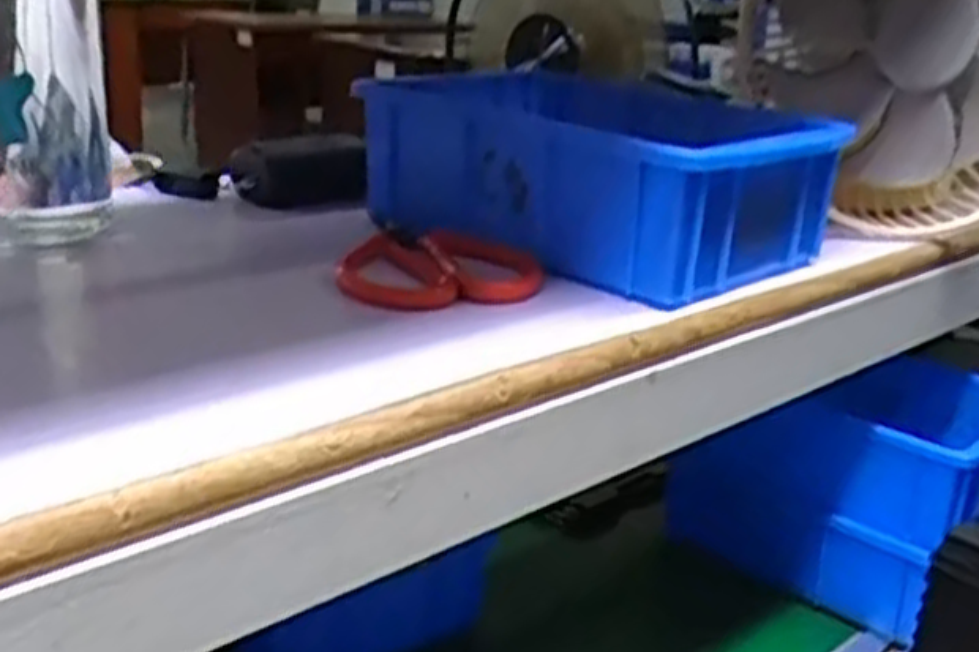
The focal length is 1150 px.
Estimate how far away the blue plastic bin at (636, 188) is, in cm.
52.6
